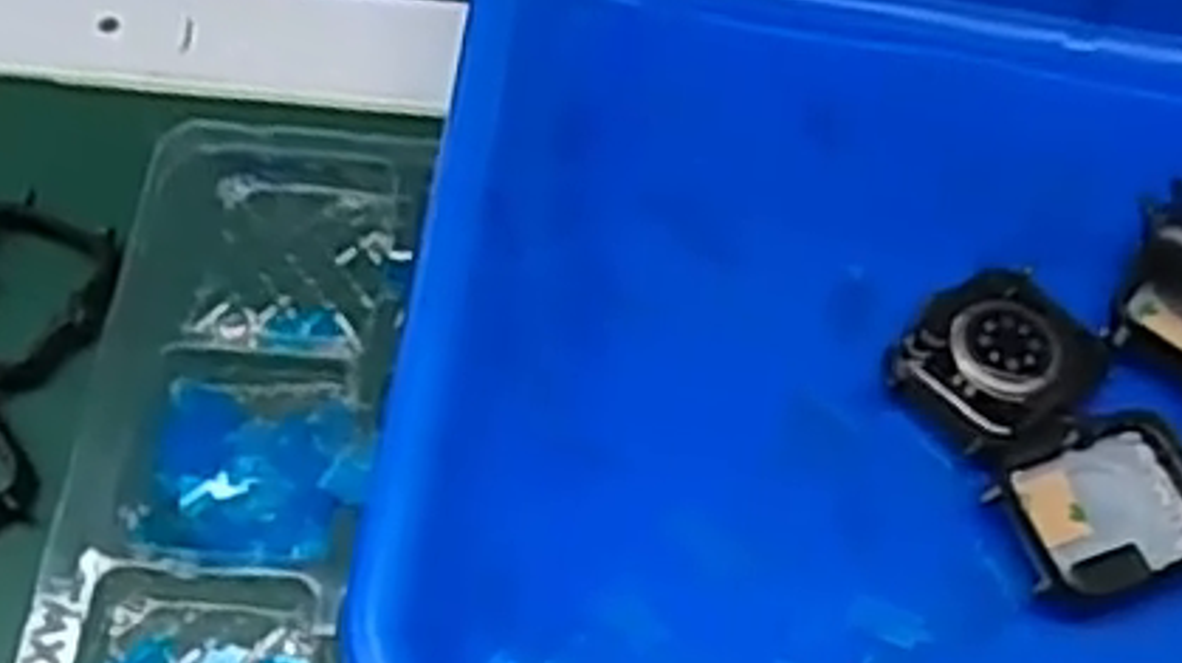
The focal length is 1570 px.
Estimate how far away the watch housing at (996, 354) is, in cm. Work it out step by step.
Opposite edges: (934, 294), (1073, 414)
Actual size: about 3.8 cm
Apparent size = sqrt((1073 - 934)^2 + (414 - 294)^2) = 184 px
Distance = focal length * actual size / apparent size = 1570 * 3.8 / 184 = 32.4 cm
